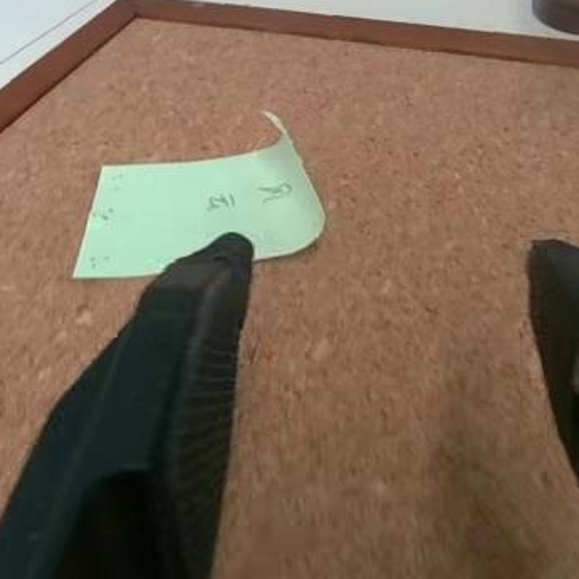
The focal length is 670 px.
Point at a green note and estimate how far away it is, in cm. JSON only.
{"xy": [155, 212], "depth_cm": 19.6}
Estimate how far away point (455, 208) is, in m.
0.19
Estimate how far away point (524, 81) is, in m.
0.24
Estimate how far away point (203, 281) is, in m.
0.09
